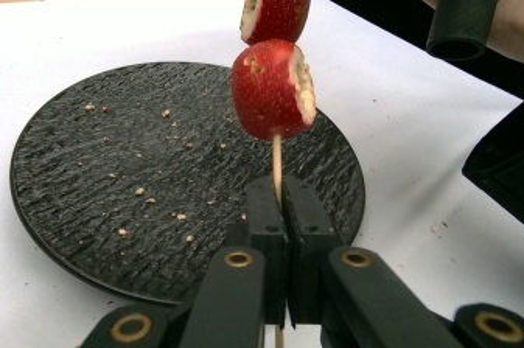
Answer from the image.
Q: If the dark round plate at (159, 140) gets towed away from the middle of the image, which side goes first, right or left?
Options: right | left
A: left
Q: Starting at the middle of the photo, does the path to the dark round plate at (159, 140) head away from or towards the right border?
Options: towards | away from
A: away from
